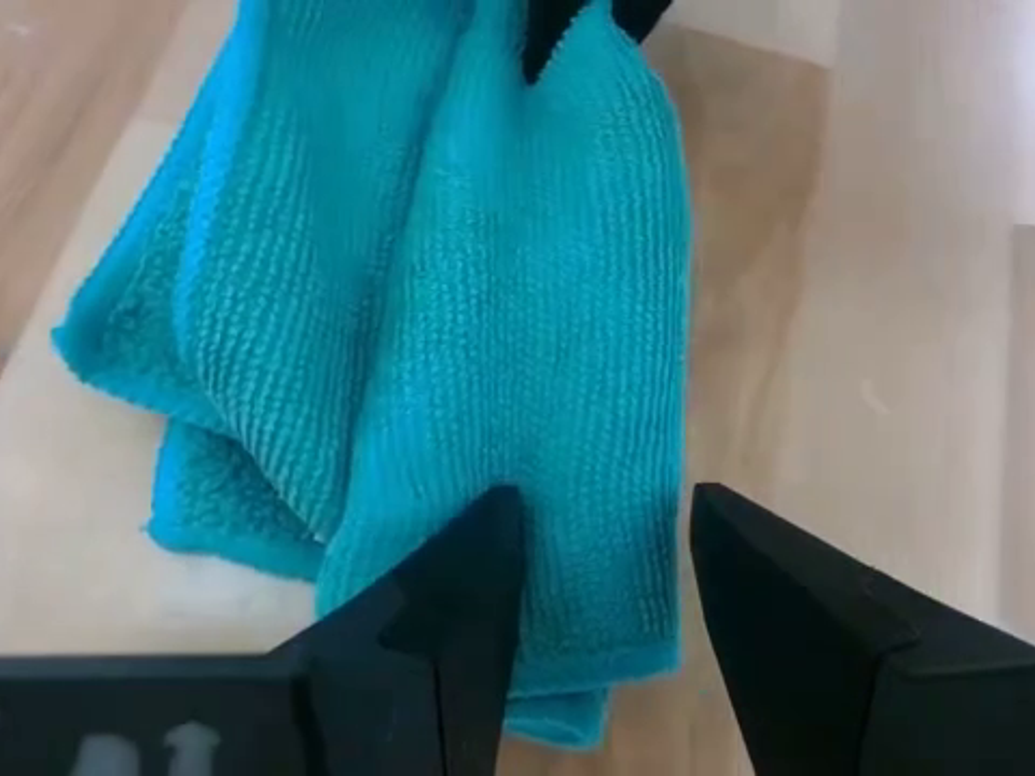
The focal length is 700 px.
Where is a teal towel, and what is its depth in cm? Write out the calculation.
Pixel: (384, 294)
Edge pixels: (65, 361), (681, 376)
Apparent size = √((681 - 65)² + (376 - 361)²) = 616 px
True size ≈ 10.0 cm
Depth = focal length · true size / apparent size = 700 · 10.0 / 616 = 11.4 cm
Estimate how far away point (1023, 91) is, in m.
0.173
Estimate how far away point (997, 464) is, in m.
0.142
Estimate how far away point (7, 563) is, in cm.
10.9
